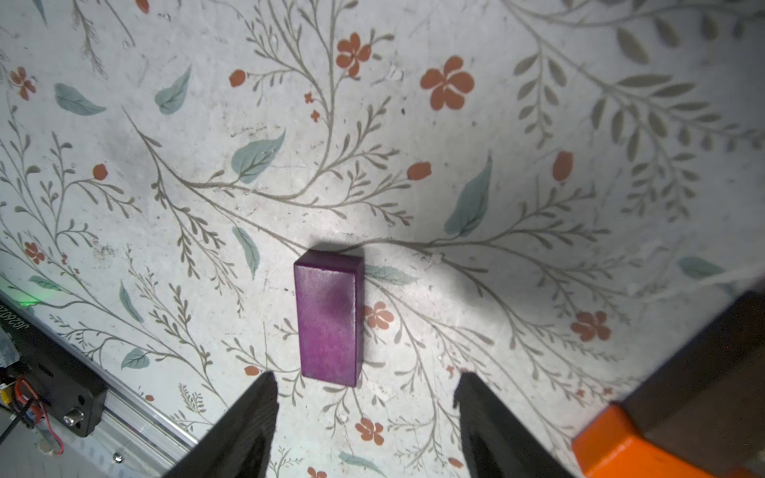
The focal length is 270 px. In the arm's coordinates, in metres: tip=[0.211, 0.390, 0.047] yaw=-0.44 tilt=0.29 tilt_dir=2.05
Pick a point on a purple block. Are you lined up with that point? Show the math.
Purple block: at (329, 320)
Where the gripper would land: (390, 324)
Offset right in the picture ~ -0.025 m
Offset up in the picture ~ 0.008 m
Picture right, in the arm's axes = (cos(yaw), sin(yaw)) = (cos(-0.44), sin(-0.44)) = (0.905, -0.426)
Picture up, in the arm's axes = (-sin(yaw), cos(yaw)) = (0.426, 0.905)
Move = offset right * picture right + offset up * picture up = -0.025 * (0.905, -0.426) + 0.008 * (0.426, 0.905) = (-0.019, 0.018) m
Goal = tip + move = (0.211, 0.390) + (-0.019, 0.018) = (0.192, 0.408) m
Distance to move = sqrt((-0.019)**2 + 0.018**2) = 0.026 m
Lined up (within 0.02 m)? 0.026 >= 0.02, so no
